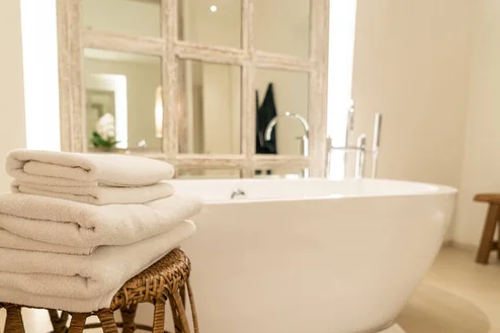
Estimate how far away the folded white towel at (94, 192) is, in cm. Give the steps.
Opposite edges: (12, 191), (173, 191)
True size ~ 27.1 cm
Apparent size = 173 - 12 = 161 px
Focal length ~ 410 px
Distance from the camera = focal length * true size / apparent size = 410 * 27.1 / 161 = 69.0 cm
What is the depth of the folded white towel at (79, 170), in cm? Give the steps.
Opposite edges: (5, 163), (173, 173)
True size ~ 28.2 cm
Apparent size = sqrt((173 - 5)**2 + (173 - 163)**2) = 168 px
Distance from the camera = focal length * true size / apparent size = 410 * 28.2 / 168 = 68.8 cm
